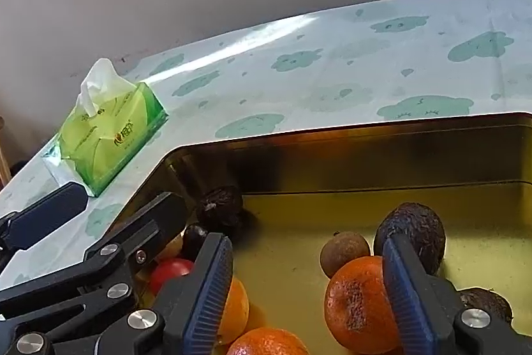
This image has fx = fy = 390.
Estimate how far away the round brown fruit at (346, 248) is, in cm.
18.4
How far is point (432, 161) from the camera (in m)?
0.204
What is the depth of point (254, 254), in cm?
22.9
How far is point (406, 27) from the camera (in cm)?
41.4
